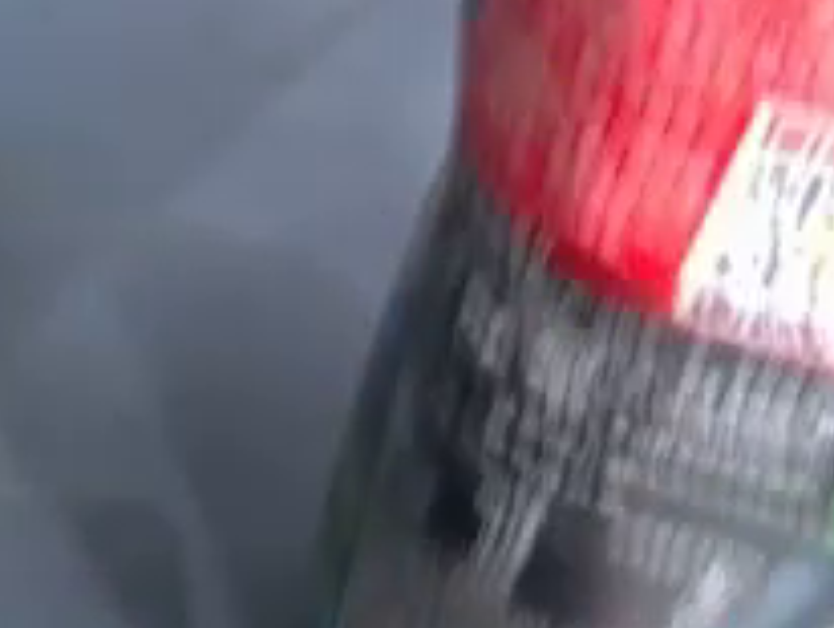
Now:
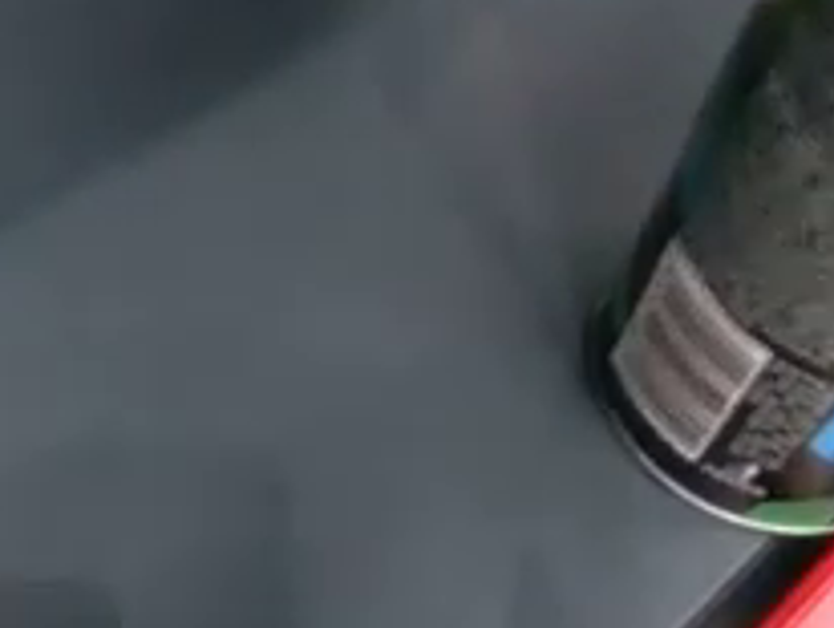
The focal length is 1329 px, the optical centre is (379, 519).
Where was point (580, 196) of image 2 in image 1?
[263, 538]
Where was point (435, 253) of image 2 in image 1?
out of view
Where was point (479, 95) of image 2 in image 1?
[137, 435]
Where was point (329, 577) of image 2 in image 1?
out of view
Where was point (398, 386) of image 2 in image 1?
out of view
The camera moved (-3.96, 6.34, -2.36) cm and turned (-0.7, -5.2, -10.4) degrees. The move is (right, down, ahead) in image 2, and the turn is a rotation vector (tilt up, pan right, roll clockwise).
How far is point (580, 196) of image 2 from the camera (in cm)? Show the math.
In image 1: (263, 538)
Lens distortion: small
Without the rotation = (263, 538) rotated by (0.7, 5.2, 10.4) degrees = (383, 512)
Parallax in y = 512 - 196 = 316 px
Pixels from centre = 512 - 519 = -7 px
Depth = (focal length × move down - pixels from centre × move ahead) / parallax = (1329 × 6.34 - (-7) × (-2.36)) / 316 = (8425.86 - 16.52) / 316 = 8409.34 / 316 = 26.6 cm
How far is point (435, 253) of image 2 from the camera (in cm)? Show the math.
In image 1: out of view, so can't triangulate
Depth ≈ 25.4 cm
